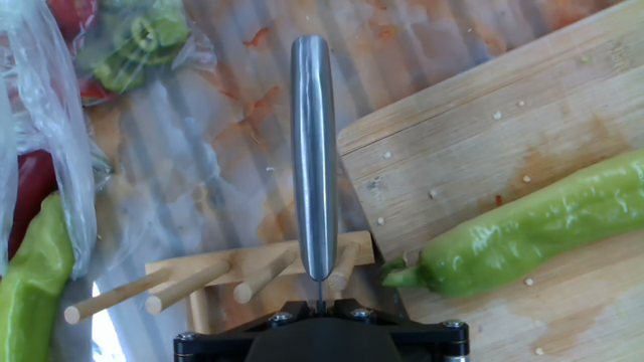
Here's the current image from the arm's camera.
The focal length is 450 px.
Point x=397, y=277 is at a depth of 26 centimeters.
The distance between the lens and point x=523, y=77 is 28 centimeters.
The camera sees point x=583, y=329 at a depth of 27 centimeters.
Between point x=94, y=115 and point x=554, y=52, the distance is 32 centimeters.
